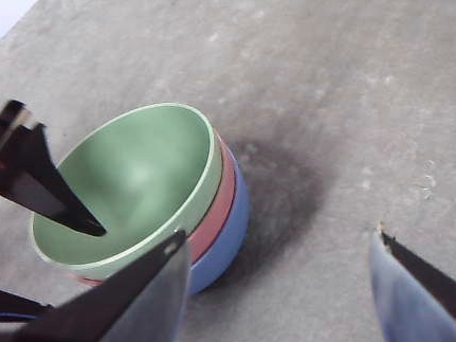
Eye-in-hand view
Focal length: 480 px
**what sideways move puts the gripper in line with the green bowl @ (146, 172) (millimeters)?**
Left: 119 mm

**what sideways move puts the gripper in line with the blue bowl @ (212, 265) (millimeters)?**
Left: 51 mm

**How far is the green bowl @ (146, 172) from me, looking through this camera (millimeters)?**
427 mm

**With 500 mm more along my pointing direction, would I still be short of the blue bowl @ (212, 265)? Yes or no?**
No

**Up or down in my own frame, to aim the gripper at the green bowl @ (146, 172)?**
Down

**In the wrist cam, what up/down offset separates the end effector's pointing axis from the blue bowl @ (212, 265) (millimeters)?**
Down: 138 mm

